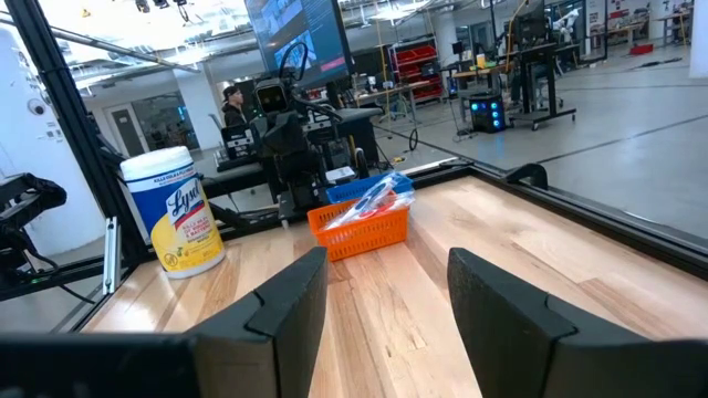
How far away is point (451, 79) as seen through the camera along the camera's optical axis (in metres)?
5.220

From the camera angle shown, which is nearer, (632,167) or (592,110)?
(632,167)

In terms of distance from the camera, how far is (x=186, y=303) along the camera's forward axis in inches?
20.66

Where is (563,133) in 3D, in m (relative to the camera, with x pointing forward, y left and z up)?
(3.942, -2.303, 0.741)

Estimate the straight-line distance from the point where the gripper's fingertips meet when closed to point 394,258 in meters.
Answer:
0.410

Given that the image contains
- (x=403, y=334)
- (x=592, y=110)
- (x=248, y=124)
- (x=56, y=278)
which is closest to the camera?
(x=403, y=334)

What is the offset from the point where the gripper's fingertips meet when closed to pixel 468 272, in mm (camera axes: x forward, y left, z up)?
(-20, -18, 1)

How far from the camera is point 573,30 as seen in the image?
511.5 cm

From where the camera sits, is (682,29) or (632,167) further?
(682,29)

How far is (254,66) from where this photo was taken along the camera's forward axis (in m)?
5.023

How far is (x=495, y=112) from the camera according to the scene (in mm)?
4656

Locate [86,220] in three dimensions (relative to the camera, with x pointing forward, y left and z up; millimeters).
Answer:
(3802, 2851, -215)

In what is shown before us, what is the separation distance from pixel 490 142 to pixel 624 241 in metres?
4.126

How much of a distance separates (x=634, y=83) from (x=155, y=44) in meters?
6.626

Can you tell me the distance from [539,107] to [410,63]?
6.063ft

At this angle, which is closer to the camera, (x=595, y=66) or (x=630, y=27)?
(x=630, y=27)

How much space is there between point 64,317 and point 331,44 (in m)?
0.865

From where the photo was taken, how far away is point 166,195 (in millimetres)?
564

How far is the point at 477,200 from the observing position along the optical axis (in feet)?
2.103

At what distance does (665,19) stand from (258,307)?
23.801ft

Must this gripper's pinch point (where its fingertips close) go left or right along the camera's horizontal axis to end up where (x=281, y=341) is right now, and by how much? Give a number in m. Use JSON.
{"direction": "left", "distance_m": 0.023}

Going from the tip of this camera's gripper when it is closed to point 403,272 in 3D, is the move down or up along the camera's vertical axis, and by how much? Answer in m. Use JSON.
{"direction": "down", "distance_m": 0.076}

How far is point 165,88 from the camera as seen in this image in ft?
15.351

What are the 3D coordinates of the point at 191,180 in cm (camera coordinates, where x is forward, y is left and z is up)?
(59.4, 26.9, 3.3)

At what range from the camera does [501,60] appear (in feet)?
15.108

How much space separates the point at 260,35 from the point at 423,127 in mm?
4083

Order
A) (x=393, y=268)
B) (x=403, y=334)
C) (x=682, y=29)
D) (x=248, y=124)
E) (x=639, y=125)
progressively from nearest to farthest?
(x=403, y=334)
(x=393, y=268)
(x=248, y=124)
(x=639, y=125)
(x=682, y=29)
